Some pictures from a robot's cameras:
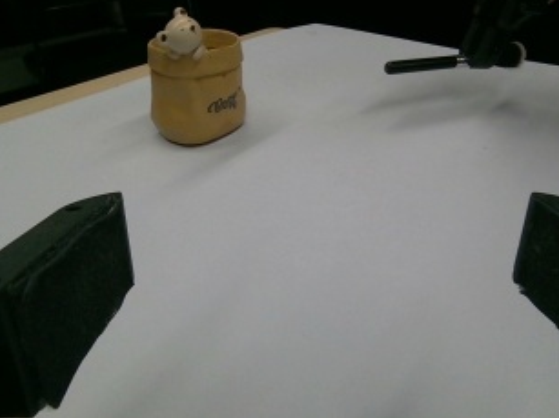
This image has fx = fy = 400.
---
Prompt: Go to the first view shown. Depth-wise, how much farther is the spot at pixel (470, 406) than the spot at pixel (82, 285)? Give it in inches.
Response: 3.3in

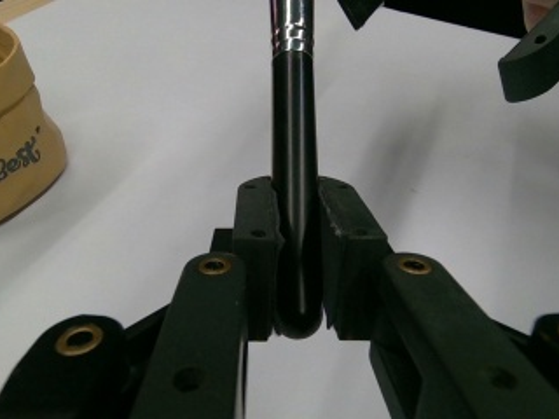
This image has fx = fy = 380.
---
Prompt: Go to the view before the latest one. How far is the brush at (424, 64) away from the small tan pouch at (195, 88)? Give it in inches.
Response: 8.5in

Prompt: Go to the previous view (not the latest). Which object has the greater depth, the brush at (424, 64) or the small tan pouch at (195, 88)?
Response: The brush

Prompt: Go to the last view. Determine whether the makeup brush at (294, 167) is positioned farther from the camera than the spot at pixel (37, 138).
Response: No

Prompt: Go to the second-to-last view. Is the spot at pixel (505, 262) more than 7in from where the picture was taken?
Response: Yes

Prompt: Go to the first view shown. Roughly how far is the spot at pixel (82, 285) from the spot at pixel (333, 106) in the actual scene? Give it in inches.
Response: 14.4in

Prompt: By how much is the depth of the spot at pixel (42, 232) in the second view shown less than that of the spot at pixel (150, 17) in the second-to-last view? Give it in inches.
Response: 58.2in

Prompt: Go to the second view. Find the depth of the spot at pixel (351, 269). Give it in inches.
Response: 3.1in

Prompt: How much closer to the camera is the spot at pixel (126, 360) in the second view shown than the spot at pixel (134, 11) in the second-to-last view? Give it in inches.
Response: 61.9in

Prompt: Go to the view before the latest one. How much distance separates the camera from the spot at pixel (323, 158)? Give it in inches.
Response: 12.7in

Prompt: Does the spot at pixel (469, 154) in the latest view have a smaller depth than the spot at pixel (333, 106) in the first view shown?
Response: Yes

